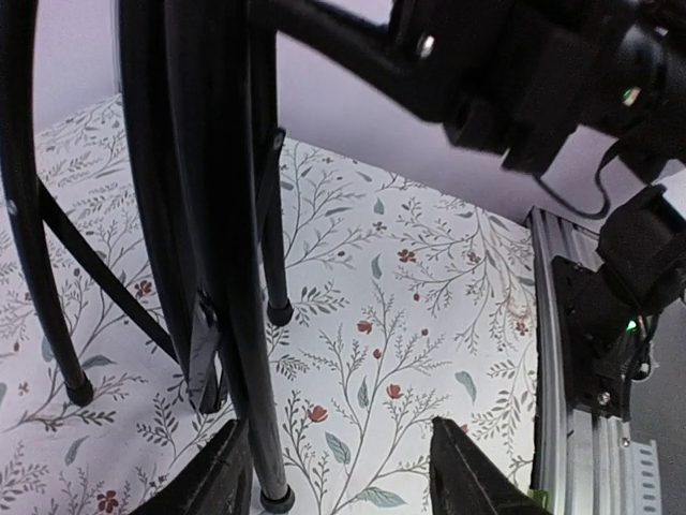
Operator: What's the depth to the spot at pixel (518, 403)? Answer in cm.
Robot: Maybe 24.3cm.
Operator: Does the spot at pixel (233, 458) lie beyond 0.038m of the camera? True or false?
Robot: True.
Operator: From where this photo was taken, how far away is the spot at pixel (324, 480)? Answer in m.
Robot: 0.186m from the camera.
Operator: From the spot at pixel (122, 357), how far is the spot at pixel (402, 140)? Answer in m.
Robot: Around 0.414m.
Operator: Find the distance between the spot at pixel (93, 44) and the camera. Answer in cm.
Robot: It's 45.5cm away.
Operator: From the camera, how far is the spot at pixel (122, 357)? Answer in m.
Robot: Somewhere near 0.215m.
